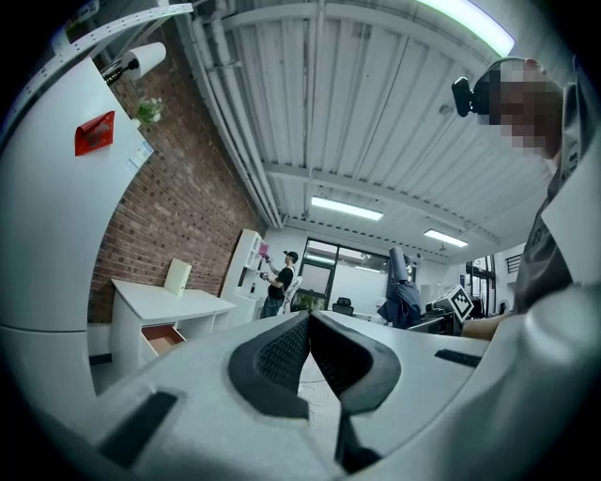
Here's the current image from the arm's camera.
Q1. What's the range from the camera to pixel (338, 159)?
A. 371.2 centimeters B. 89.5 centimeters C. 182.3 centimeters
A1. C

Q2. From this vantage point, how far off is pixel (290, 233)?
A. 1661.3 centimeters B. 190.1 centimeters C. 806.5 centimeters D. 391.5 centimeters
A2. D

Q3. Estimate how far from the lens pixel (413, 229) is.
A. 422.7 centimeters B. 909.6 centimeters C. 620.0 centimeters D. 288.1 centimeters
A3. D

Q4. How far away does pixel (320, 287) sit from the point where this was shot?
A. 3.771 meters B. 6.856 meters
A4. A

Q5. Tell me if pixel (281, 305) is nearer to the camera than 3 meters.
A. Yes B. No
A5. A

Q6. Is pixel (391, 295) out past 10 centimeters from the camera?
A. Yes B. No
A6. A

